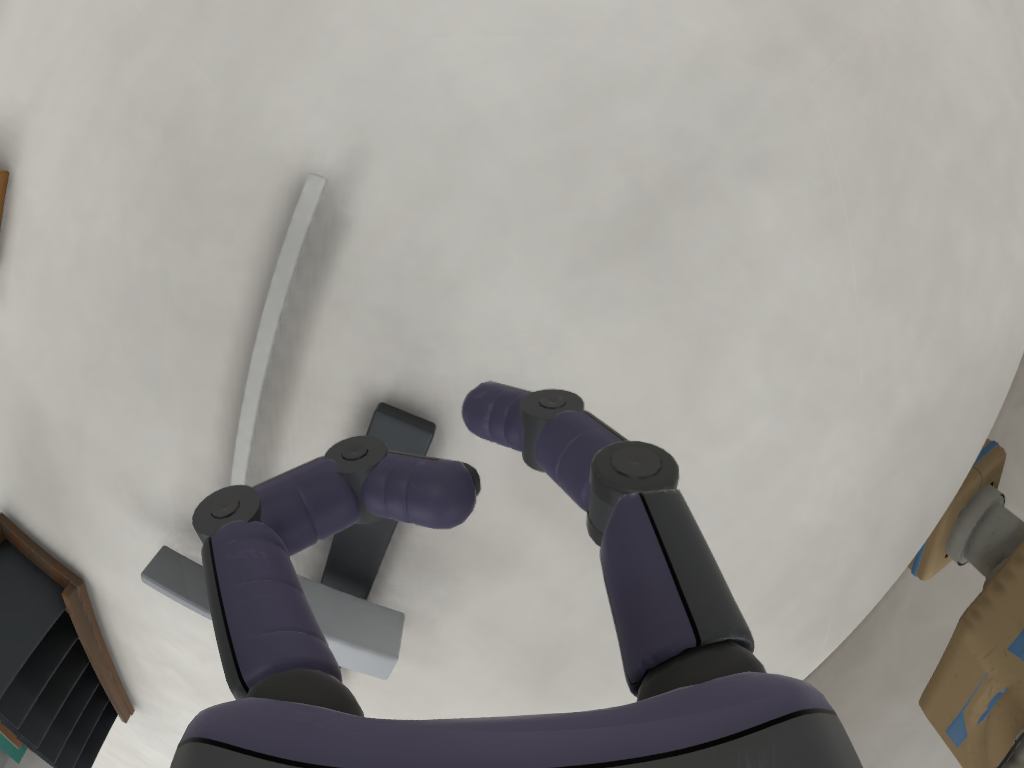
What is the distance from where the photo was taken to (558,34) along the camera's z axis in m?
0.130

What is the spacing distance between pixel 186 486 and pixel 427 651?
16.9cm

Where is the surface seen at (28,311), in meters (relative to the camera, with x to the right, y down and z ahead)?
(-0.283, -0.042, 0.144)

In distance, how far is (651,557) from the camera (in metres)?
0.067

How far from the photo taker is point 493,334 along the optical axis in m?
0.170

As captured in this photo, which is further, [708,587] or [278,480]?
[278,480]

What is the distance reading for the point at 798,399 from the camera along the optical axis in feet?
0.620

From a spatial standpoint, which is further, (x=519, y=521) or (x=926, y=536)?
(x=926, y=536)

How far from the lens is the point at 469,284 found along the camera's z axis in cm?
16.3

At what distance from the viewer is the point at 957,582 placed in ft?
3.825

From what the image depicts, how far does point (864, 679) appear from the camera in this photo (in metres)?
1.390

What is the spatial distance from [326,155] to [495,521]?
173mm

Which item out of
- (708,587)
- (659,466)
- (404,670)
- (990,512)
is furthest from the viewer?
(990,512)

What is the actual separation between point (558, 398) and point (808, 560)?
0.244 m

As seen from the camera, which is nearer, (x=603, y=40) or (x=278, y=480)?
(x=278, y=480)

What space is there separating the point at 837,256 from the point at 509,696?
1.091 feet

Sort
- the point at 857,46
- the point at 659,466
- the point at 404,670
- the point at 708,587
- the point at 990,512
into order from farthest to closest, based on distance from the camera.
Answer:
the point at 990,512
the point at 404,670
the point at 857,46
the point at 659,466
the point at 708,587

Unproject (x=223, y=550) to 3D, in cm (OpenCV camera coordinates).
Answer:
(-5.5, 3.2, 6.8)

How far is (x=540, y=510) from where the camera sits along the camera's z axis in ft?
0.654

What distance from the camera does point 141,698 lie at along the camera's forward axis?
279mm

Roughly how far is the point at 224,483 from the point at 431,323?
0.137 m

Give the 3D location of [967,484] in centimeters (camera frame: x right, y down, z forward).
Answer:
(62.5, 13.8, 36.4)
